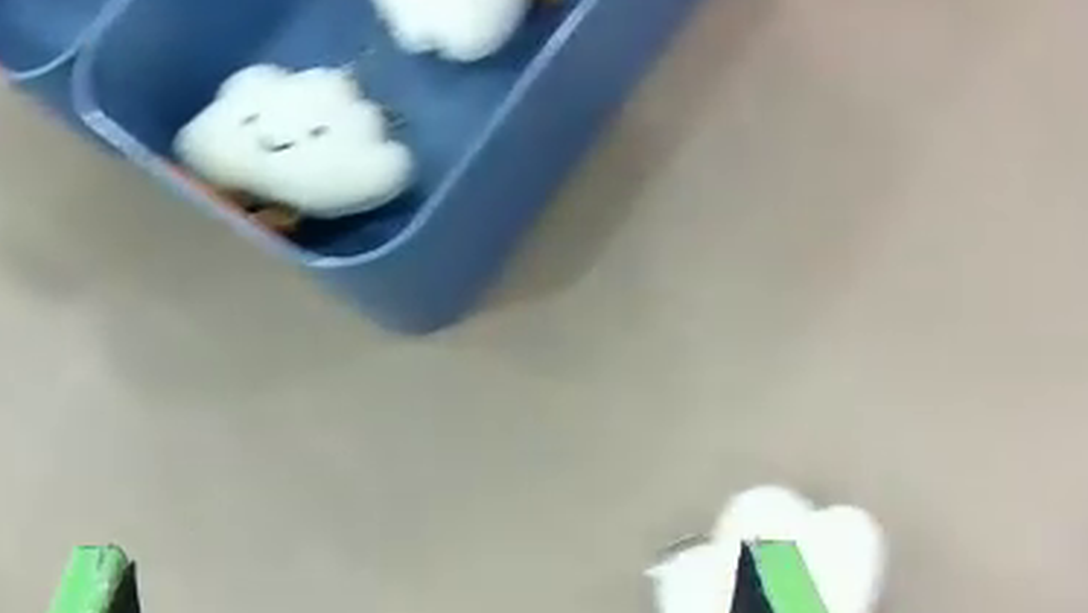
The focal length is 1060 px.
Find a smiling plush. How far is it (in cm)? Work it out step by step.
Pixel: (293, 141)
Endpoints: (207, 108), (411, 169)
Apparent size = sqrt((411 - 207)**2 + (169 - 108)**2) = 213 px
Real size ~ 9.8 cm
Distance from the camera = focal length * real size / apparent size = 1060 * 9.8 / 213 = 48.8 cm
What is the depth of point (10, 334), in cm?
54.1
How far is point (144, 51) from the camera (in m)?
0.49
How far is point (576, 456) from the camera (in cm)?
42.4
